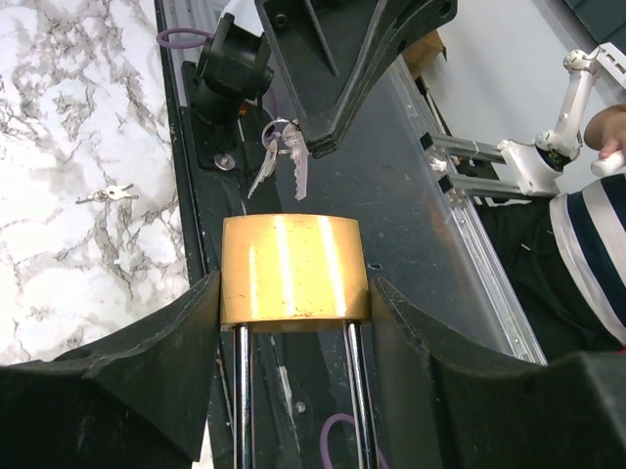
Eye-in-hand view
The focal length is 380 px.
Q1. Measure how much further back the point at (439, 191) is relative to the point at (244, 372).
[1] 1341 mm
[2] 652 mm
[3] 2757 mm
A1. 2

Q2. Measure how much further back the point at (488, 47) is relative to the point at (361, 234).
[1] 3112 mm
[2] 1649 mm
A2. 2

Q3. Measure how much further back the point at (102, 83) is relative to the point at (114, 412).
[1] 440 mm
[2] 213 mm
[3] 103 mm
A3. 1

